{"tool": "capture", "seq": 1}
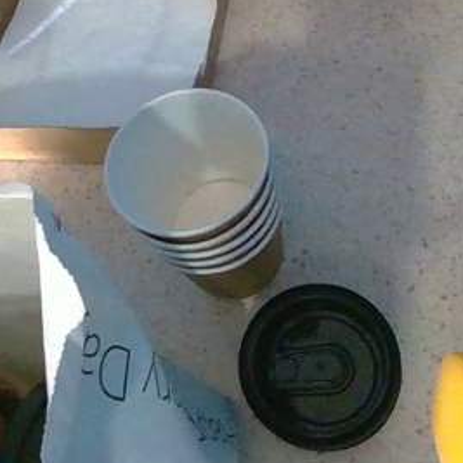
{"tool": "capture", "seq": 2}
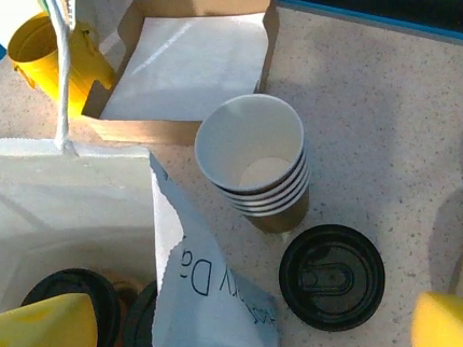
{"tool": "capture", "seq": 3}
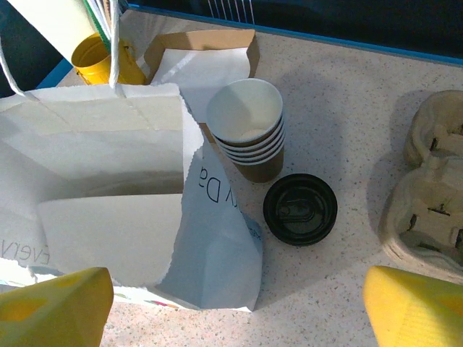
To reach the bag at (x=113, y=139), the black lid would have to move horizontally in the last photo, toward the left.
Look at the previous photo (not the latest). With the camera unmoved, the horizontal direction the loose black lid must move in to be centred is left.
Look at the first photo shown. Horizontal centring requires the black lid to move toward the left.
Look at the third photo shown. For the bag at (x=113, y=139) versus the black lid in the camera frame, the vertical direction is up.
